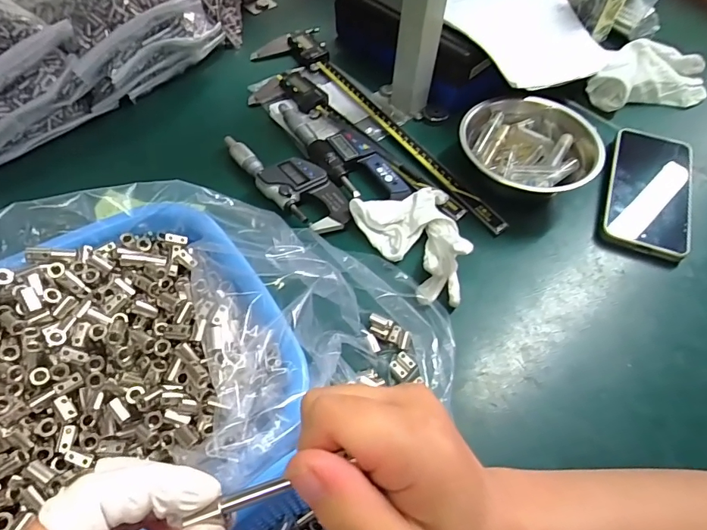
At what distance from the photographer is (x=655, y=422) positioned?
32.1cm

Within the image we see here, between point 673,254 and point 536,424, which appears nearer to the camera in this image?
point 536,424

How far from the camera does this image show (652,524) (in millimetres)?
200

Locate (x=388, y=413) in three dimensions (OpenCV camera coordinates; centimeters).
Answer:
(1.2, 5.2, 15.6)

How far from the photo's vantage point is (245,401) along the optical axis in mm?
238

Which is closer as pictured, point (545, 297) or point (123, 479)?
point (123, 479)

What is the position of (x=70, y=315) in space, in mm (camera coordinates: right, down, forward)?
(-176, 31, 274)

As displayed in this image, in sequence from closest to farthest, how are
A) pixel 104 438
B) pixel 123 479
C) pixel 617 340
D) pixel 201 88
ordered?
pixel 123 479, pixel 104 438, pixel 617 340, pixel 201 88

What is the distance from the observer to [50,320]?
0.887ft

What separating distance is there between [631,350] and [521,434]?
0.122 m

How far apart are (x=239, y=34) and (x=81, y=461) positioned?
52.8 centimetres

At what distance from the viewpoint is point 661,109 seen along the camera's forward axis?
0.562 metres

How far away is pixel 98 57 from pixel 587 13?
1.895ft

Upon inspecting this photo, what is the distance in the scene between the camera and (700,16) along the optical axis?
75.5 centimetres

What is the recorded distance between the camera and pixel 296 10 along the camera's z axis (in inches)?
24.99

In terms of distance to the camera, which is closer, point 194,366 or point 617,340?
point 194,366

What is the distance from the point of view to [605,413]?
32.3 cm

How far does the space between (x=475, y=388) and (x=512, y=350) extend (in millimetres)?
46

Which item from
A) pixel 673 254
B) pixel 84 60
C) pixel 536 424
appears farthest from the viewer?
pixel 84 60

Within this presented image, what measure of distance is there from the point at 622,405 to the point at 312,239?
26.4 cm

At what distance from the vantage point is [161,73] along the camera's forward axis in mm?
511

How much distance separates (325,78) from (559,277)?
1.158 feet

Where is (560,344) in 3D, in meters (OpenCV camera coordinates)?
(0.163, 0.063, 0.346)
